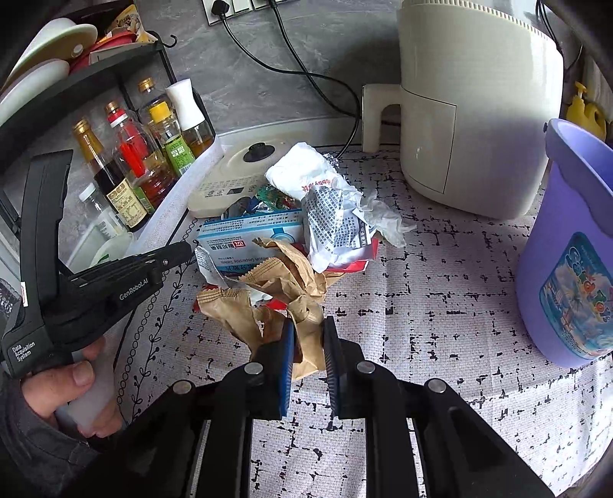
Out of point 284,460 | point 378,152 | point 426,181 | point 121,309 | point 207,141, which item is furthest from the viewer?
point 207,141

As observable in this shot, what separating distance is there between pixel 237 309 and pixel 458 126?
0.817 ft

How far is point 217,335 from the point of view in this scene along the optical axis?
21.1 centimetres

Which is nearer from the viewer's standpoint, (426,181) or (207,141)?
(426,181)

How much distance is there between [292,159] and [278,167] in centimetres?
2.0

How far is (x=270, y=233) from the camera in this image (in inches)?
7.75

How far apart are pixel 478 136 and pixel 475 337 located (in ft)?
0.624

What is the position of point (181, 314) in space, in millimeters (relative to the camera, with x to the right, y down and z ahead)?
(-140, 58, 233)

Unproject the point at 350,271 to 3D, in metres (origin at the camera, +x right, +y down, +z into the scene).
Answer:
(0.035, 0.007, 0.186)

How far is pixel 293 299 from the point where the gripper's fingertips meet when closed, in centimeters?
1.8

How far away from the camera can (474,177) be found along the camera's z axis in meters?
0.196

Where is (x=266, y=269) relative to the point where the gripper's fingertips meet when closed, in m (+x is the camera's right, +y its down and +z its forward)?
(-0.027, -0.032, 0.022)

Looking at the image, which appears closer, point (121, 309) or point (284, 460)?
point (121, 309)

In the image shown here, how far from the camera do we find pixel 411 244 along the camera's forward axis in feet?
0.765

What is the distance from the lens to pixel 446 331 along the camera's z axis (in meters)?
0.170

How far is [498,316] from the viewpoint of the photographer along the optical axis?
16.3 centimetres

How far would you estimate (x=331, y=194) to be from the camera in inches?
6.25

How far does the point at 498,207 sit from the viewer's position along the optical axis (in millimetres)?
208

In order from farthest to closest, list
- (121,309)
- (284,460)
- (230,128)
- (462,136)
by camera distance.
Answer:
1. (230,128)
2. (462,136)
3. (284,460)
4. (121,309)

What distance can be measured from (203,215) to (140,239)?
0.105 metres

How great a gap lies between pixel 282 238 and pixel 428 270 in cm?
14.4

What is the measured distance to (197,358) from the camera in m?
0.198

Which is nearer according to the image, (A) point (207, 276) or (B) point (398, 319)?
(B) point (398, 319)

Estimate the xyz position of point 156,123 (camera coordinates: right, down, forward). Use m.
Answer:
(-0.266, -0.247, 0.300)

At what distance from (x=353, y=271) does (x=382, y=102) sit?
0.789 feet

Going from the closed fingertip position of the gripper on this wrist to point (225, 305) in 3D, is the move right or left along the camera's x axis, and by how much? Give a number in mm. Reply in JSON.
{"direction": "left", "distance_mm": 47}

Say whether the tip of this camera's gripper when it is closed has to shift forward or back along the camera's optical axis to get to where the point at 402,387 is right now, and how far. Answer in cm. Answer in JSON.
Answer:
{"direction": "back", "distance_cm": 6.1}
